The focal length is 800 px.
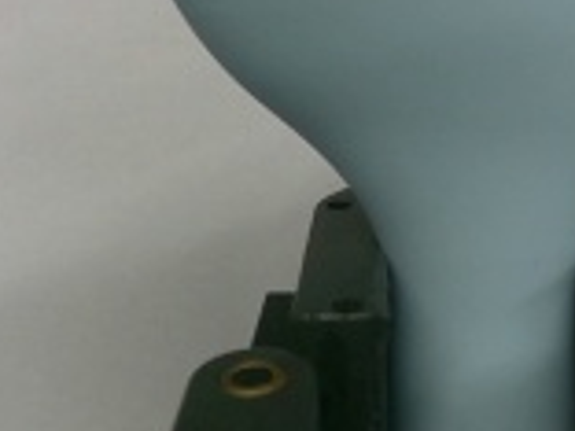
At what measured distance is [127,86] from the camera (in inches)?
8.16

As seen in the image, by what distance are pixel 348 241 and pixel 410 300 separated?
0.011m

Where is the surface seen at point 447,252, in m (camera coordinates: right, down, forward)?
(0.017, 0.004, 0.081)

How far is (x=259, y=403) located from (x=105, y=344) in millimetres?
117

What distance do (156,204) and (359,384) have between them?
12.3 centimetres

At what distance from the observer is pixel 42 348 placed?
0.180 meters

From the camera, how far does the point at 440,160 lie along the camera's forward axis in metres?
0.077

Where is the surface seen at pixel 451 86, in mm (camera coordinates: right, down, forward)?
(15, -12, 72)

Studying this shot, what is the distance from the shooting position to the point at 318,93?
0.077 metres

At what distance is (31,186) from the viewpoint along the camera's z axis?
7.77 inches

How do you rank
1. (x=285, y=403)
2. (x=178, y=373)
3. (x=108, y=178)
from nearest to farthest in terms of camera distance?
(x=285, y=403)
(x=178, y=373)
(x=108, y=178)

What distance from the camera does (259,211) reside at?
189mm

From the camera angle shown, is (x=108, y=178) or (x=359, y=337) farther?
(x=108, y=178)

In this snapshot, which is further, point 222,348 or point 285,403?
point 222,348

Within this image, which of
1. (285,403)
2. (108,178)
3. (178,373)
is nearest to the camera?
(285,403)

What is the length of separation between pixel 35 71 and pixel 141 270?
0.063m

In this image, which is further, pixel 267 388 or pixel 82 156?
pixel 82 156

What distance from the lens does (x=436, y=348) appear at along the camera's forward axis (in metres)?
0.084

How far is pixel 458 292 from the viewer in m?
0.082

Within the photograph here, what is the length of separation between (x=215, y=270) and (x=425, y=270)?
105 mm

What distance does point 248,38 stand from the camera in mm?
76

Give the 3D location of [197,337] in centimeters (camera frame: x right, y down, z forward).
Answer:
(-1.9, 2.6, 17.7)
